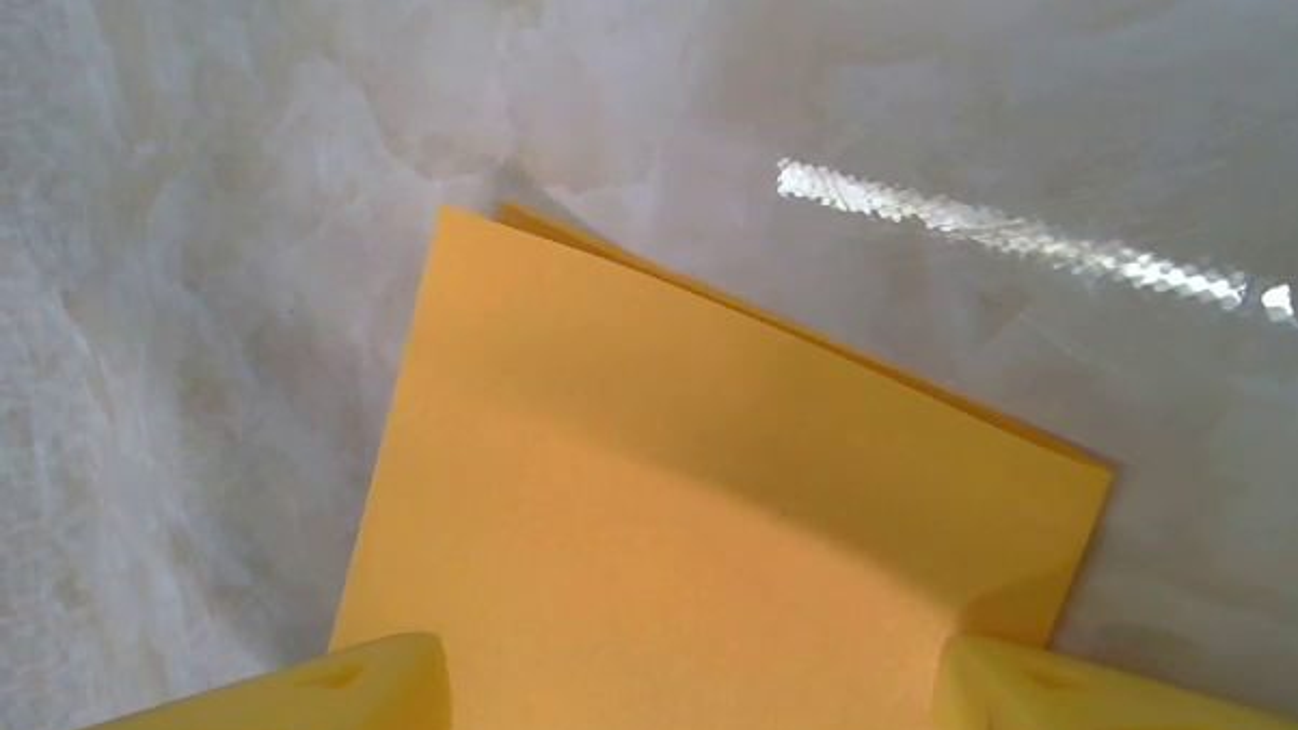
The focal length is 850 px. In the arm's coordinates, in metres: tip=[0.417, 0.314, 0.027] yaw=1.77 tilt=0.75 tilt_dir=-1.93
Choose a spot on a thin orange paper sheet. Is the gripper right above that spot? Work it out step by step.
Thin orange paper sheet: pixel (694, 538)
Where the gripper would land: (772, 629)
Offset right in the image ≈ -0.012 m
Offset up in the image ≈ 0.010 m
Image right, in the arm's axes = (cos(yaw), sin(yaw)) = (cos(1.77), sin(1.77)) = (-0.198, 0.980)
Image up, in the arm's axes = (-sin(yaw), cos(yaw)) = (-0.980, -0.198)
Move = offset right · image right + offset up · image up = -0.012 · (-0.198, 0.980) + 0.010 · (-0.980, -0.198) = (-0.007, -0.014) m
Target = tip + move = (0.417, 0.314) + (-0.007, -0.014) = (0.410, 0.300) m
Distance to move = √((-0.007)² + (-0.014)²) = 0.016 m
Lined up (within 0.02 m)? 0.016 < 0.02, so yes
